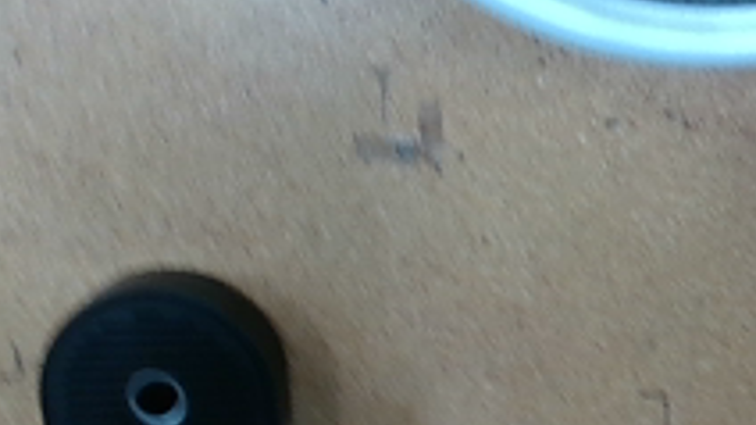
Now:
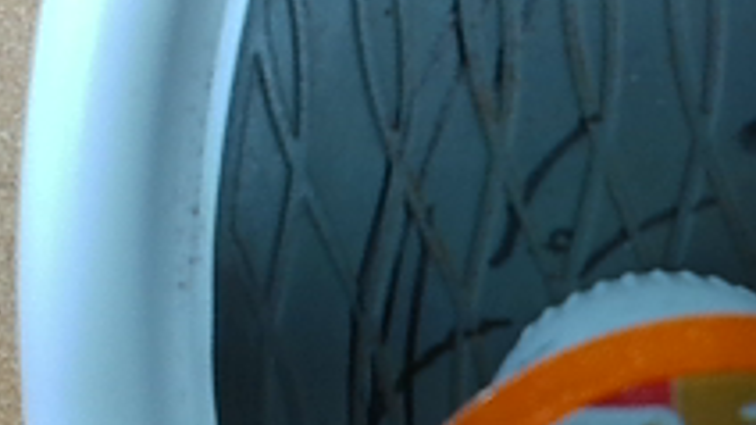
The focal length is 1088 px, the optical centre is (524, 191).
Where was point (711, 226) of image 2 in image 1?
out of view
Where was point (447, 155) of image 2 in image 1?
out of view
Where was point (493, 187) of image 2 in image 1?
out of view
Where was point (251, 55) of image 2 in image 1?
out of view
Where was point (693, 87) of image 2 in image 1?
out of view
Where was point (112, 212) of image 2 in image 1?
out of view
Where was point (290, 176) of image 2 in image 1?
out of view
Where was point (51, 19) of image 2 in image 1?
out of view
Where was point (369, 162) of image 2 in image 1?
out of view
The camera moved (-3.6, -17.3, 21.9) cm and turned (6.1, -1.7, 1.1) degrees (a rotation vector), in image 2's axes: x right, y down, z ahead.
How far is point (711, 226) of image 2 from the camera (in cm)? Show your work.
Match in image 1: out of view, so can't triangulate
Estimated depth: about 10.8 cm
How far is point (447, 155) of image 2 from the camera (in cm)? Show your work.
Match in image 1: out of view, so can't triangulate
Estimated depth: about 10.7 cm
